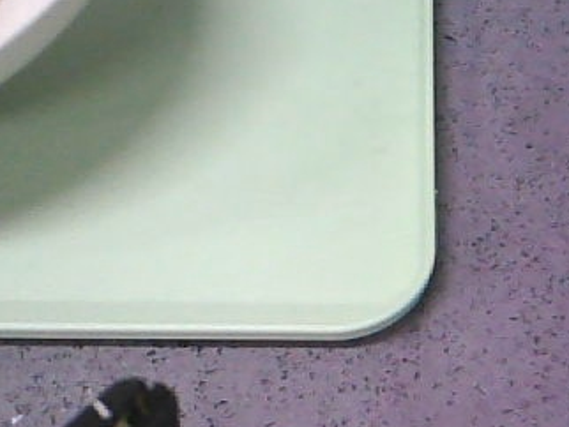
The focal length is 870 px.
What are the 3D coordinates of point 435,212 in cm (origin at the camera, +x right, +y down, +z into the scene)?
(5.7, 0.0, 32.4)

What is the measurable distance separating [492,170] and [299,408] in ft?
0.40

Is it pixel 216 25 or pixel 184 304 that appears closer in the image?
pixel 184 304

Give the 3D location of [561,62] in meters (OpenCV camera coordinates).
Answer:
(0.119, -0.065, 0.366)

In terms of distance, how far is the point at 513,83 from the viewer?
361mm

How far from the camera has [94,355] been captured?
0.30m

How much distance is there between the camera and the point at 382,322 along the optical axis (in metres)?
0.28

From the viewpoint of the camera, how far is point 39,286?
1.055 feet

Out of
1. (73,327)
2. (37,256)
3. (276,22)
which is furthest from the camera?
(276,22)

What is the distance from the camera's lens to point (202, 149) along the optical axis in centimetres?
35.4

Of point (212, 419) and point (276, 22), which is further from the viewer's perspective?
point (276, 22)

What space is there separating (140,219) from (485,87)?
0.15 meters

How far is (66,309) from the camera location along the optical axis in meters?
0.31

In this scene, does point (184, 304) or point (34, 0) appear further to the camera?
point (34, 0)

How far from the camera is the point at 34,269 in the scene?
0.33 metres

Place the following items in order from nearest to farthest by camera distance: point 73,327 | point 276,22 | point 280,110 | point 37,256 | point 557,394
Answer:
point 557,394
point 73,327
point 37,256
point 280,110
point 276,22

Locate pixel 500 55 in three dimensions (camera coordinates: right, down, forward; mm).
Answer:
(94, -69, 372)

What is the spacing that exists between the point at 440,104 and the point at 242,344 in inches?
5.24

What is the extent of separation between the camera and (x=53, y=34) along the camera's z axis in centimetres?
31.0

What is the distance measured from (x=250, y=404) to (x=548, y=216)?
0.13 meters

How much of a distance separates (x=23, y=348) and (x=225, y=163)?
3.93 inches

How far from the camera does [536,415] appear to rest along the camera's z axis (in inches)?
10.62

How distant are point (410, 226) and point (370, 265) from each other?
0.02m
